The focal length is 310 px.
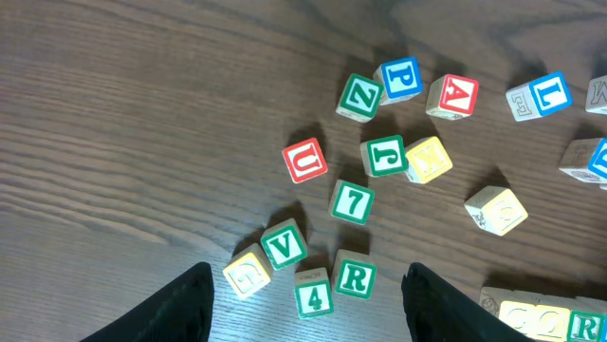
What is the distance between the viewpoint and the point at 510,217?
0.258 m

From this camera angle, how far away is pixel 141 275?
284mm

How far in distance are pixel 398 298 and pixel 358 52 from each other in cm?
23.2

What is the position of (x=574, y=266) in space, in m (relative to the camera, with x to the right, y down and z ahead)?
(0.255, 0.090, 0.289)

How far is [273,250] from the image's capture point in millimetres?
255

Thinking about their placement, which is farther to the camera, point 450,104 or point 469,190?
point 469,190

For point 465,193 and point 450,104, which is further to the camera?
point 465,193

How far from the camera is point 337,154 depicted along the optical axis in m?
0.284

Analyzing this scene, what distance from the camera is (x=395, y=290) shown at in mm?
288

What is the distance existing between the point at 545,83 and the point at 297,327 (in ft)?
0.999

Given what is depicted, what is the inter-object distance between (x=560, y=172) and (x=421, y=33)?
0.184 metres

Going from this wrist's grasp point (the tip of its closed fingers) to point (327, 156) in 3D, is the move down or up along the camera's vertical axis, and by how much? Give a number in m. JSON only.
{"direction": "up", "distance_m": 0.048}

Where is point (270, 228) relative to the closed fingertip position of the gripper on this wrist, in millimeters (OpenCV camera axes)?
(-31, 17, 183)

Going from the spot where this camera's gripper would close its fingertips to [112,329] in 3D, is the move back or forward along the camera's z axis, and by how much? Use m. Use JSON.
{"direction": "back", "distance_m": 0.037}

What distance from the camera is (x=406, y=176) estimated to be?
0.935 ft

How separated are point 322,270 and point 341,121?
0.136 m

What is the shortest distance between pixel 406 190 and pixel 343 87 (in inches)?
4.36

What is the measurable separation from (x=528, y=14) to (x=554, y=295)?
26.2 cm

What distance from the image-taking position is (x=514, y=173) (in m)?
0.286

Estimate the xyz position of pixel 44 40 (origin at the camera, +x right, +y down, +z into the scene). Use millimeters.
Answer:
(-239, -120, 279)

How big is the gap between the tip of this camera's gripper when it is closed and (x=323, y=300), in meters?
0.178

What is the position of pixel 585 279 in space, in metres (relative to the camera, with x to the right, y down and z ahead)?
(0.266, 0.103, 0.290)

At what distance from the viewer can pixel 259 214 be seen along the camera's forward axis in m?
0.284

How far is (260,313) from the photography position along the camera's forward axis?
287mm
